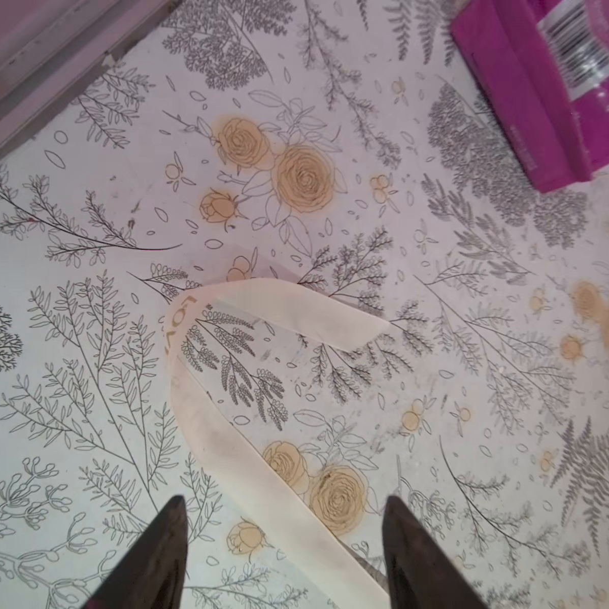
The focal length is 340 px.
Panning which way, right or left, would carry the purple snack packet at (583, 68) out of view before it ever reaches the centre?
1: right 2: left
2
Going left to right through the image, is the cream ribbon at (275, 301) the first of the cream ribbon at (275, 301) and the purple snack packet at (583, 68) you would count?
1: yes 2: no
1
